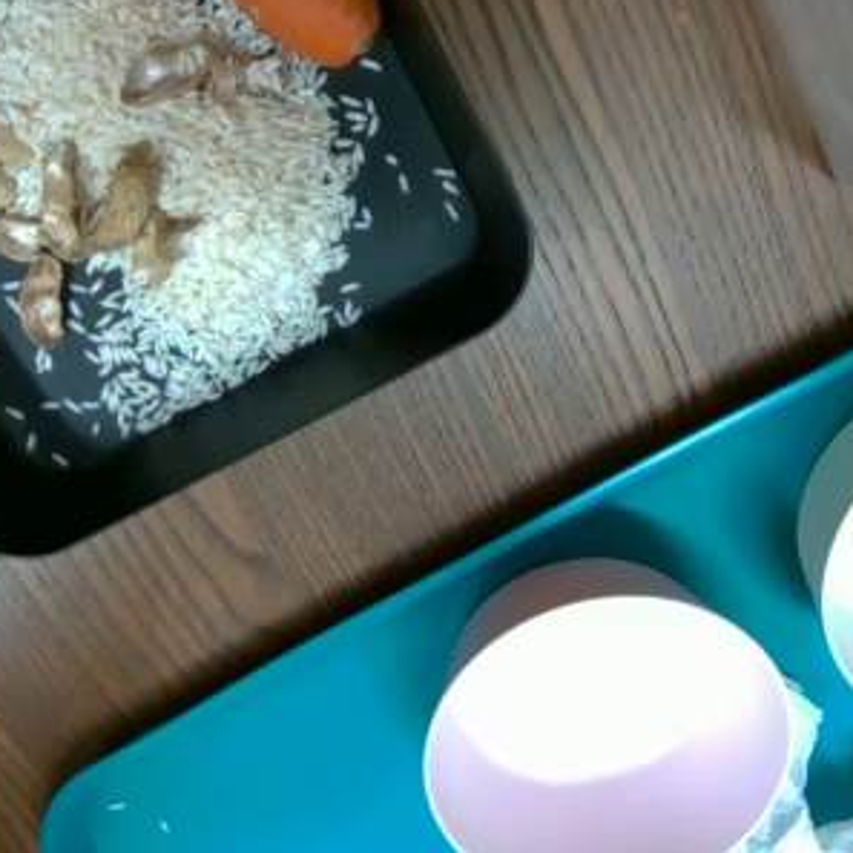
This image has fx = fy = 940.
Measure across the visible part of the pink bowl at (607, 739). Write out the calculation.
True size: about 11.6 cm
Edge pixels: (435, 719), (788, 719)
Size in pixels = 788 - 435 = 353 px
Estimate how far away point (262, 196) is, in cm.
27.3
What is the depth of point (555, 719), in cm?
34.6
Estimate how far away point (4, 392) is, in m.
0.295
